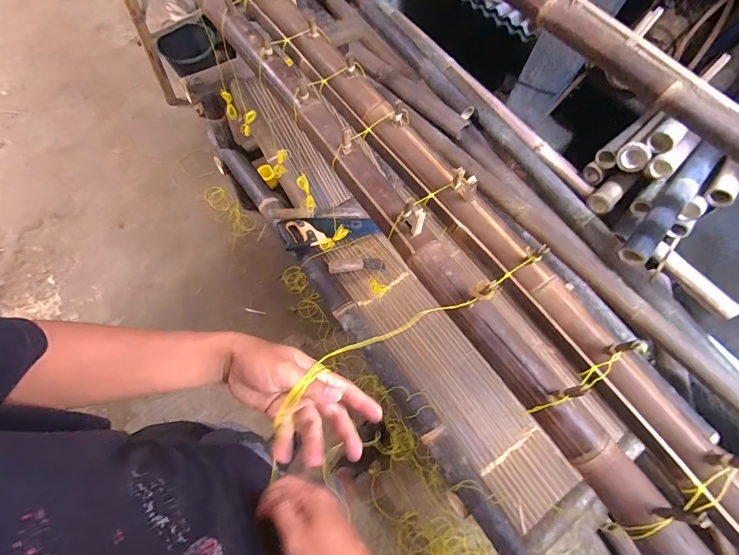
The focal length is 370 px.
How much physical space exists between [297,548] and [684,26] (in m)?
2.16

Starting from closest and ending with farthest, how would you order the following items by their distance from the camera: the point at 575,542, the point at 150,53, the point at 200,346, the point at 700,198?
the point at 200,346 < the point at 700,198 < the point at 575,542 < the point at 150,53

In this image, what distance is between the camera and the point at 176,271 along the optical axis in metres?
1.60

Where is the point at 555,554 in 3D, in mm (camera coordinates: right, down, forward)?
(647, 963, 1298)

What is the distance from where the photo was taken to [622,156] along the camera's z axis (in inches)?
49.84

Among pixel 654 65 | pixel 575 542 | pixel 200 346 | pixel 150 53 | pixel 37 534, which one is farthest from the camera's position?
pixel 150 53

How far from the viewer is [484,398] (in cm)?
110.6

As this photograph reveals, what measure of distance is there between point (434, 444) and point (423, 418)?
0.260ft

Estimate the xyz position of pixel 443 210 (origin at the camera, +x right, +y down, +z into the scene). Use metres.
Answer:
(0.131, -0.119, 0.660)

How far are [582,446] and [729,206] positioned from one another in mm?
1125

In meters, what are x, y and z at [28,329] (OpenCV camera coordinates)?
(-0.308, 0.047, 0.338)

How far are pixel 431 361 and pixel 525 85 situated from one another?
1524mm

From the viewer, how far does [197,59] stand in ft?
6.17

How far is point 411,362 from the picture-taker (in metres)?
1.12

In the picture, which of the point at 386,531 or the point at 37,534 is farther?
the point at 386,531

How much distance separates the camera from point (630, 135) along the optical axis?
136.2 centimetres

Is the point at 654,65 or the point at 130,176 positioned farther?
the point at 130,176

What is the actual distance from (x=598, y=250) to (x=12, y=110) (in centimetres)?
275.8

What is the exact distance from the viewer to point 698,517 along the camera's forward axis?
45.4 cm

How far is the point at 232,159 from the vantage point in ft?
4.49

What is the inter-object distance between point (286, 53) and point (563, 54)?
1.44 m

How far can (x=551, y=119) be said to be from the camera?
200.2 cm

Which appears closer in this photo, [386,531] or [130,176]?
[386,531]
